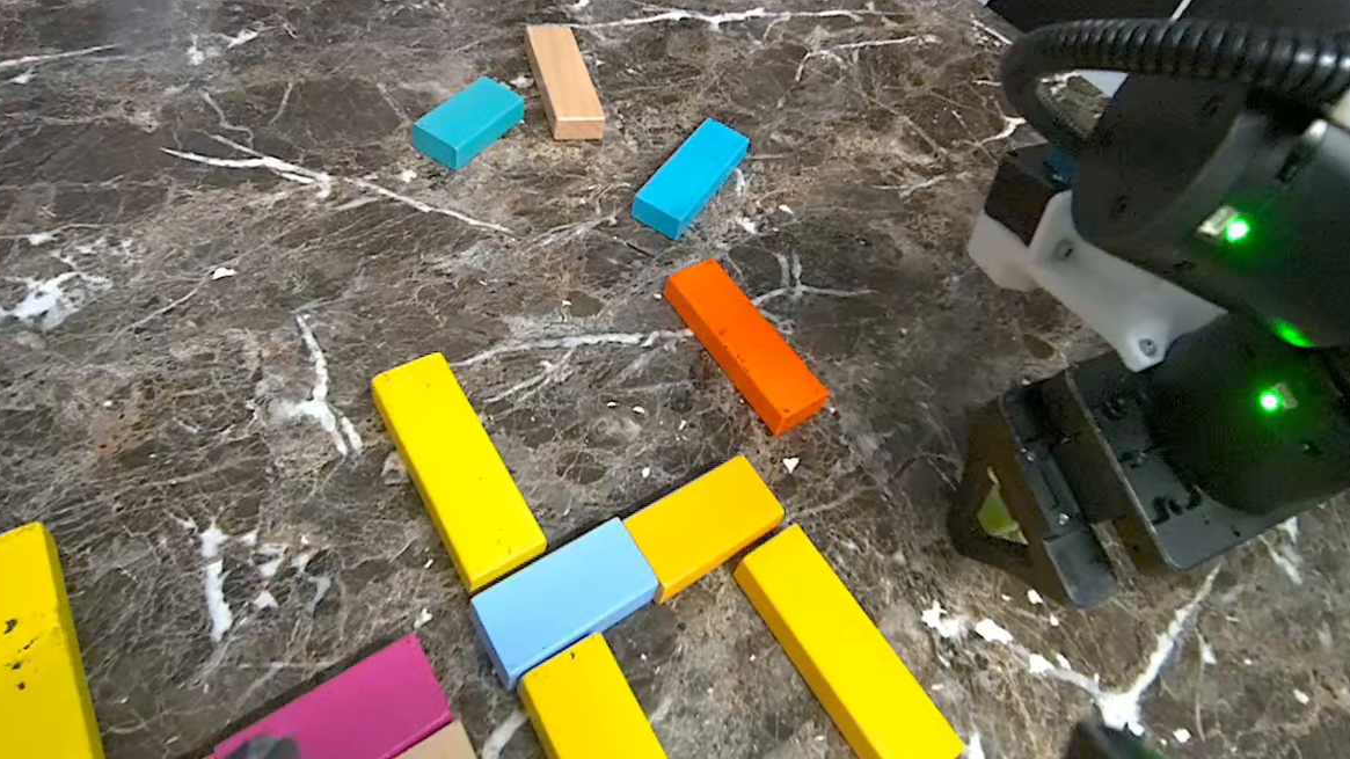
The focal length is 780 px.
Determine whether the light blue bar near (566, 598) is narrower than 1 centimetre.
no

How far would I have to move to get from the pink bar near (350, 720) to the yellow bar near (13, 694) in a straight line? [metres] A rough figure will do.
0.09 metres

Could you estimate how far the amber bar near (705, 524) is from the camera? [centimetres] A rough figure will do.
30 centimetres

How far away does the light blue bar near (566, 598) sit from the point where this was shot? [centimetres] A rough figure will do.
27 centimetres

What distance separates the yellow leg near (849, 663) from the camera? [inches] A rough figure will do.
11 inches

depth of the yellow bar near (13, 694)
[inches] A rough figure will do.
9 inches

